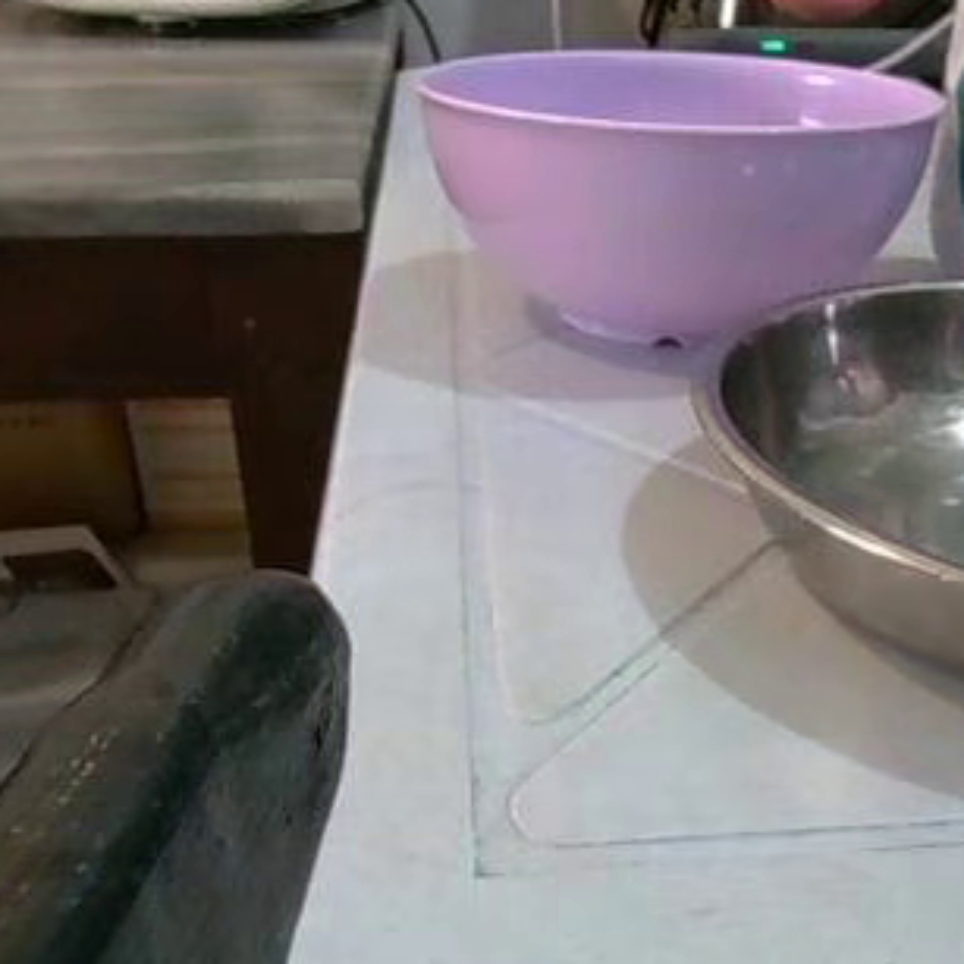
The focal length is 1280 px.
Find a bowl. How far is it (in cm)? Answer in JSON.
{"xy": [670, 196], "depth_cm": 29.6}
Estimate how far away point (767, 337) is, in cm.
27.5
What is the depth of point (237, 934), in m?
0.077
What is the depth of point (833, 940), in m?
0.166
